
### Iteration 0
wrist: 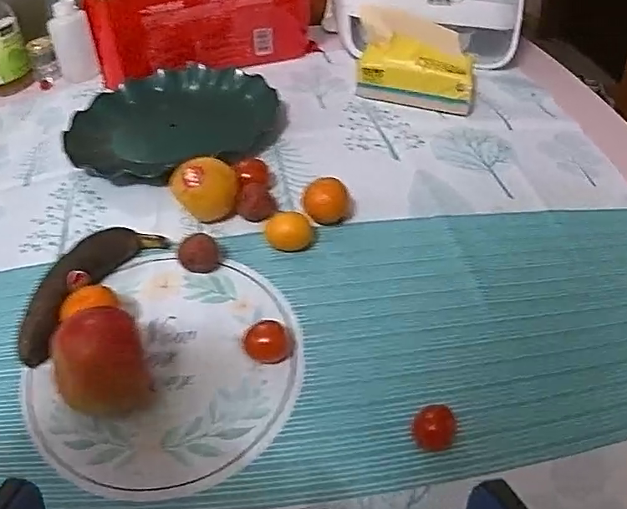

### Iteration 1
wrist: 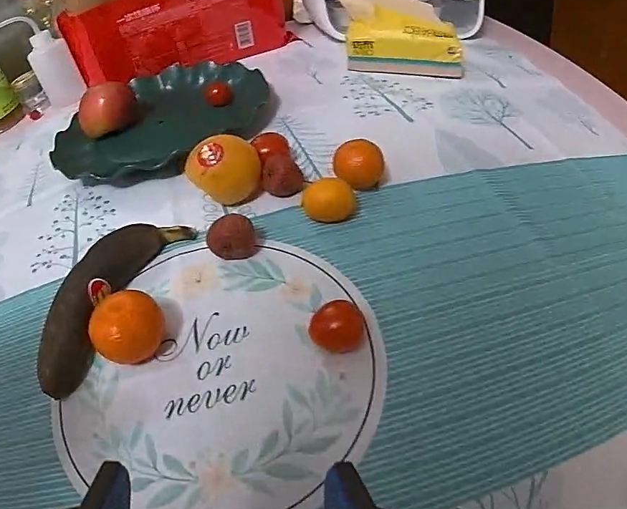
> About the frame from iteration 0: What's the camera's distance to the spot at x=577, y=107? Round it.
About 62 cm from the camera.

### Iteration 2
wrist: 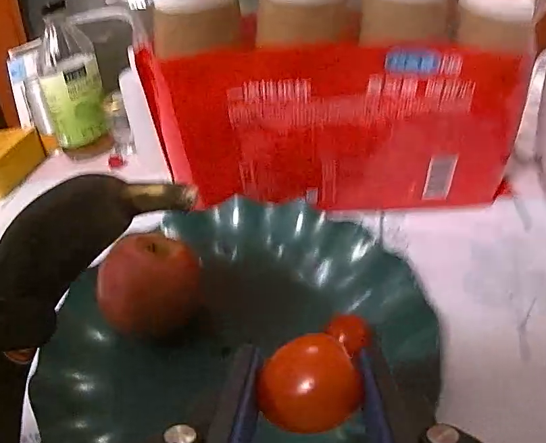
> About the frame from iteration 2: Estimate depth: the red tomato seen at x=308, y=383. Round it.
Estimated at 10 cm.
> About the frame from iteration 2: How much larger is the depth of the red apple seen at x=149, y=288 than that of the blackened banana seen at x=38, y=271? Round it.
About 9 cm.

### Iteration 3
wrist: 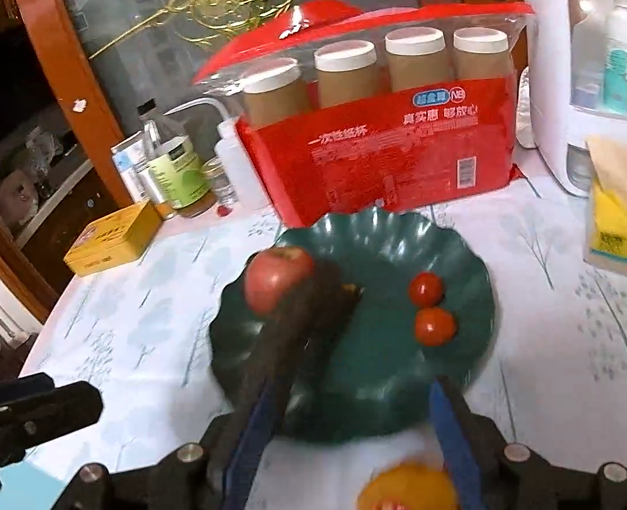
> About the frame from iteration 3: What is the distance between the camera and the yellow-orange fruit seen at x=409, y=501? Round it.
14 cm or so.
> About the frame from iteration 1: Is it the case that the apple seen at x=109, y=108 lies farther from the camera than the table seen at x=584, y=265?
yes
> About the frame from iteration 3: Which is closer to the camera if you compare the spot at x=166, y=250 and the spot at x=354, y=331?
It looks like the spot at x=354, y=331 is nearer.
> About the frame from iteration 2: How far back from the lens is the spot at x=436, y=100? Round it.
Roughly 25 cm.
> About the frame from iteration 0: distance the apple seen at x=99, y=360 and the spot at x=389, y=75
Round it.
They're about 46 cm apart.
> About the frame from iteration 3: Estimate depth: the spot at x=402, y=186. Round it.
Looks like 36 cm.
